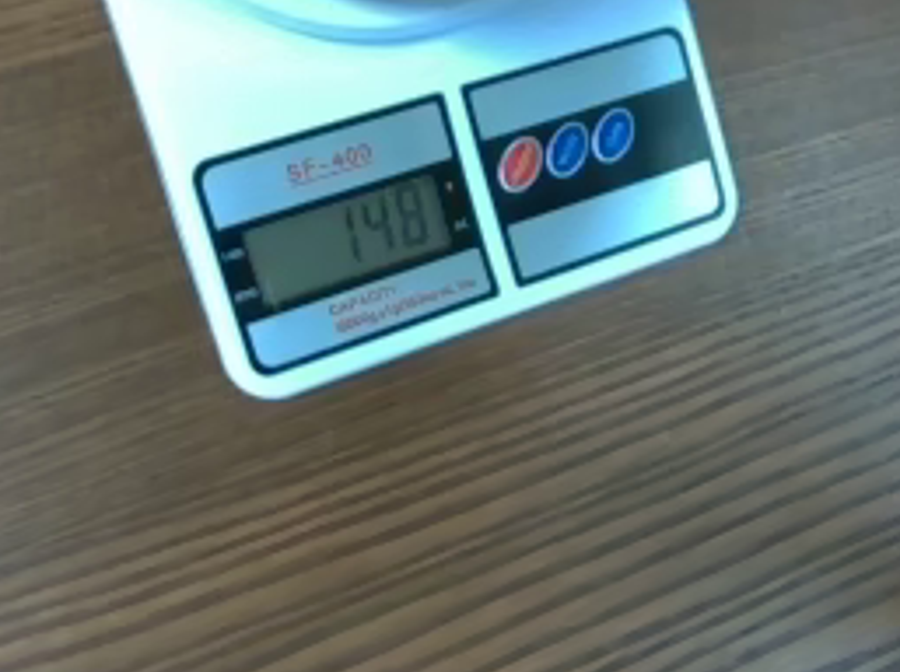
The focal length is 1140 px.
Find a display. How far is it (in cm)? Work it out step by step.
Pixel: (330, 246)
Edges: (254, 271), (440, 209)
Apparent size = sqrt((440 - 254)^2 + (271 - 209)^2) = 196 px
True size ≈ 5.1 cm
Distance = focal length * true size / apparent size = 1140 * 5.1 / 196 = 29.7 cm
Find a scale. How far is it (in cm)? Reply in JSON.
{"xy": [439, 148], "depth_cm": 29.7}
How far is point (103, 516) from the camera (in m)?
0.283
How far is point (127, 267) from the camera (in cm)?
29.1
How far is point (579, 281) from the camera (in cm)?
31.1
